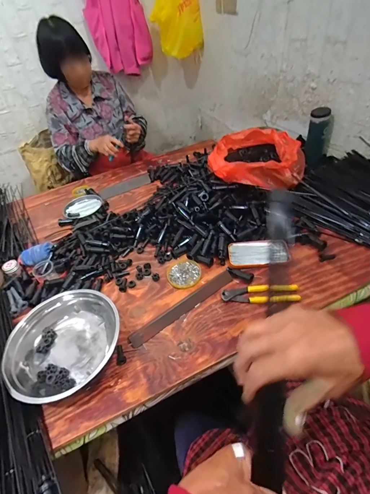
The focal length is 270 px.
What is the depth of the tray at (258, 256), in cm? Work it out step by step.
Opposite edges: (228, 256), (288, 251)
Actual span across the line of sight ≈ 15.0 cm
Apparent span = sqrt((288 - 228)^2 + (256 - 251)^2) = 60 px
Depth = focal length * actual span / apparent span = 270 * 15.0 / 60 = 67.5 cm
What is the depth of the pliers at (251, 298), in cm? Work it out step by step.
Opposite edges: (221, 296), (300, 296)
Actual span across the line of sight ≈ 17.5 cm
Apparent span = 300 - 221 = 79 px
Depth = focal length * actual span / apparent span = 270 * 17.5 / 79 = 59.8 cm
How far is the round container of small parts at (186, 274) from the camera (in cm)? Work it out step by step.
Opposite edges: (166, 274), (201, 274)
Actual span across the line of sight ≈ 8.7 cm
Apparent span = 201 - 166 = 35 px
Depth = focal length * actual span / apparent span = 270 * 8.7 / 35 = 67.1 cm
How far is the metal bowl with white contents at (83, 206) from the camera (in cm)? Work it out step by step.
Opposite edges: (63, 213), (102, 200)
Actual span across the line of sight ≈ 14.5 cm
Apparent span = sqrt((102 - 63)^2 + (213 - 200)^2) = 41 px
Depth = focal length * actual span / apparent span = 270 * 14.5 / 41 = 95.5 cm
